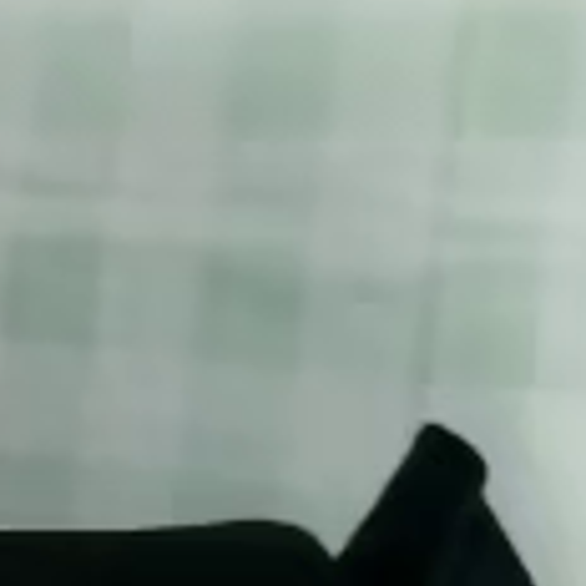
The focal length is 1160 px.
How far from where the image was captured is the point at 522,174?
15.13 inches

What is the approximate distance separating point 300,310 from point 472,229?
0.211 ft

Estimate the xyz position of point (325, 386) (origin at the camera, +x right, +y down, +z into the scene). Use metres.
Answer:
(0.011, 0.032, 0.395)

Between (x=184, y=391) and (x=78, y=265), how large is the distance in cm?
6.5

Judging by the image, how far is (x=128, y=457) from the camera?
417mm

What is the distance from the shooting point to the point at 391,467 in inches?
15.00

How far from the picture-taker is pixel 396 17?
411mm

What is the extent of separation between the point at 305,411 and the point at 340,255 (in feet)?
0.181

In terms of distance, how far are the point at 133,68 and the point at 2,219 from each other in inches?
2.99

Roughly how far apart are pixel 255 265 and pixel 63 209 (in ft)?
0.269

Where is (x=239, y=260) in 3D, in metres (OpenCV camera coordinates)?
(-0.019, -0.011, 0.414)

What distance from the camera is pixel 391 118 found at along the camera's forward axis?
0.404 m

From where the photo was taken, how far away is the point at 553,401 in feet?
1.205

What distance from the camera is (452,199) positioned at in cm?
39.1

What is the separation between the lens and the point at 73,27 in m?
0.455

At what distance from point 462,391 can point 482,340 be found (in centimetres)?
1.8

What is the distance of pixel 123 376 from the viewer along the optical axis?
42.3 cm

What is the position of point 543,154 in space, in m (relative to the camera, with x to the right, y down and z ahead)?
(0.081, -0.044, 0.383)
